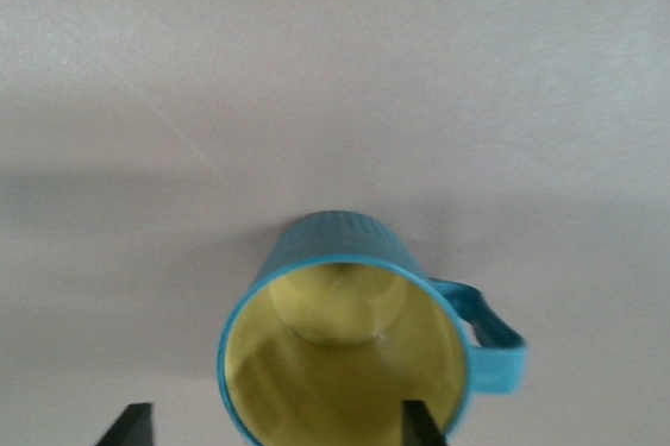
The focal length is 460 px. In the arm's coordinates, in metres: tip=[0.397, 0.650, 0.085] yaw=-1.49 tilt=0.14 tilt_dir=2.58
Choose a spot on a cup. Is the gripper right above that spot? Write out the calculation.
Cup: at (340, 332)
Where the gripper would land: (296, 329)
Gap right in the picture ≈ 0.022 m
Gap up in the picture ≈ -0.003 m
Picture right, in the arm's axes = (cos(yaw), sin(yaw)) = (cos(-1.49), sin(-1.49)) = (0.081, -0.997)
Picture up, in the arm's axes = (-sin(yaw), cos(yaw)) = (0.997, 0.081)
Move = gap right · picture right + gap up · picture up = 0.022 · (0.081, -0.997) + (-0.003) · (0.997, 0.081) = (-0.001, -0.022) m
New position = tip + move = (0.397, 0.650) + (-0.001, -0.022) = (0.396, 0.628) m
Distance to move = √((-0.001)² + (-0.022)²) = 0.022 m
Lined up (within 0.02 m)? 0.022 ≥ 0.02, so no
